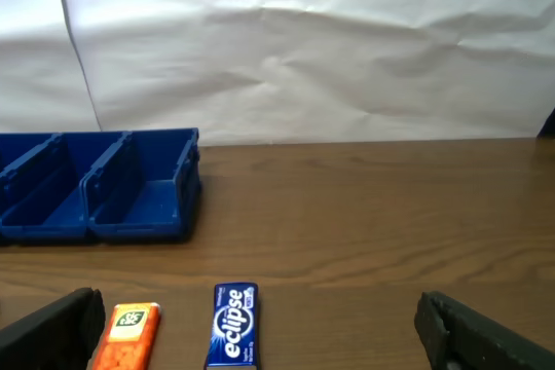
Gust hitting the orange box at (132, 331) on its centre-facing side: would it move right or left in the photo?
left
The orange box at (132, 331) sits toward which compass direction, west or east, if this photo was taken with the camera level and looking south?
east
